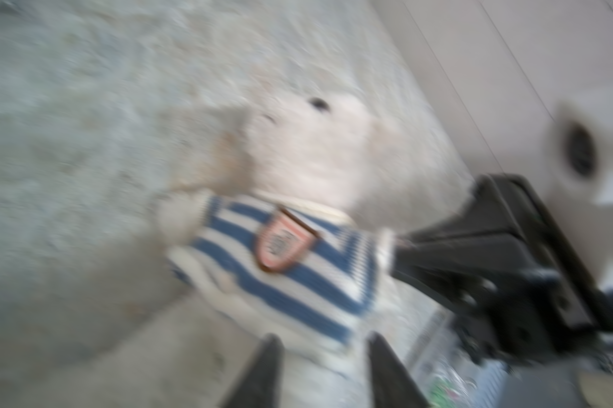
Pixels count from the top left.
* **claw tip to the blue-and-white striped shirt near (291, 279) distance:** 4.3 cm
